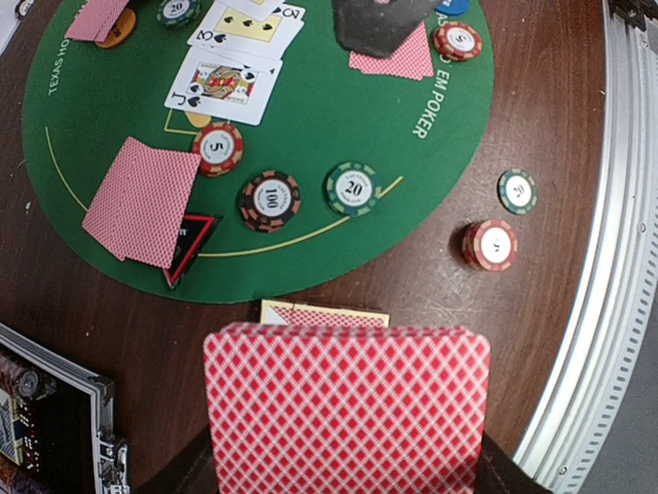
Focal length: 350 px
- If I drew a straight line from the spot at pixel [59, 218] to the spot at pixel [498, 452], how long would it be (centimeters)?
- 34.7cm or so.
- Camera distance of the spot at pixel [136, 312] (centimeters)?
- I'd estimate 24.9cm.
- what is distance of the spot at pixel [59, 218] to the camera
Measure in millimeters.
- 241mm or so.
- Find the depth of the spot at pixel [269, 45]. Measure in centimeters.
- The spot at pixel [269, 45] sits about 25.3cm away.
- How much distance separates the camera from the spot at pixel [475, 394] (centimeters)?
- Roughly 6.7cm.
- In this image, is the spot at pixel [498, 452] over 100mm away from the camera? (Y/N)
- N.
